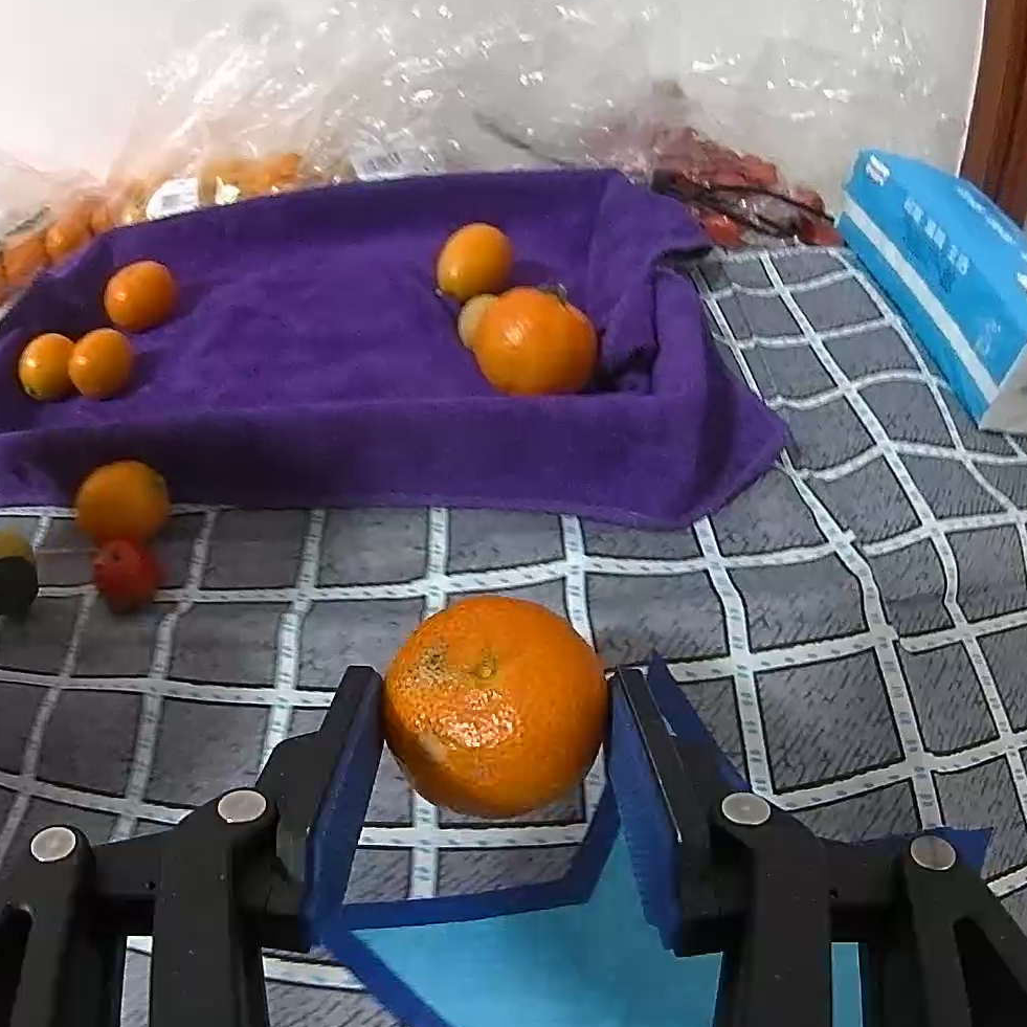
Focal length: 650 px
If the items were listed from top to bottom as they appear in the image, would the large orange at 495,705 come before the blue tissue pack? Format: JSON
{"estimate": "no"}

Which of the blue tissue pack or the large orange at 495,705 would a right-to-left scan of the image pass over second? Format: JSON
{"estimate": "the large orange"}

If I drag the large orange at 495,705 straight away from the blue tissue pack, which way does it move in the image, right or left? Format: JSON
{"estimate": "left"}

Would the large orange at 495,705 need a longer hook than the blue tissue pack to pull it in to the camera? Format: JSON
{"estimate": "no"}

